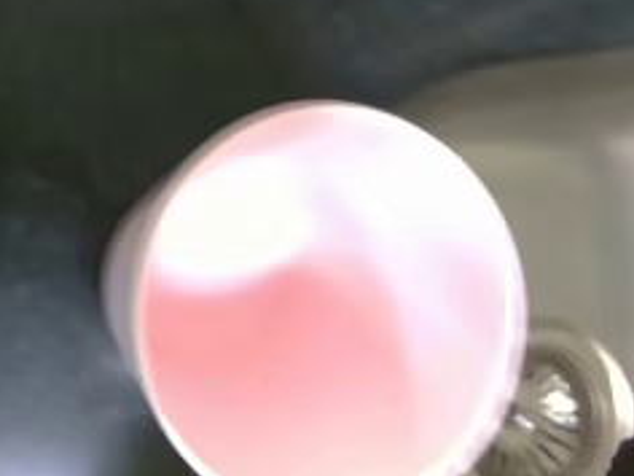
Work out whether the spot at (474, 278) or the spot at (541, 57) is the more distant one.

The spot at (541, 57).

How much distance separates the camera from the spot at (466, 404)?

0.187 metres or so.

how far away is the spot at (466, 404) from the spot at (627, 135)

About 0.163 metres.

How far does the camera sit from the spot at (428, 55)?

0.284 metres, roughly.

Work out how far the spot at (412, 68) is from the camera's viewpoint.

That's 0.281 metres.

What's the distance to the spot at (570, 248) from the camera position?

Looks like 0.304 metres.

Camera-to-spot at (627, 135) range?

The spot at (627, 135) sits about 0.316 metres away.

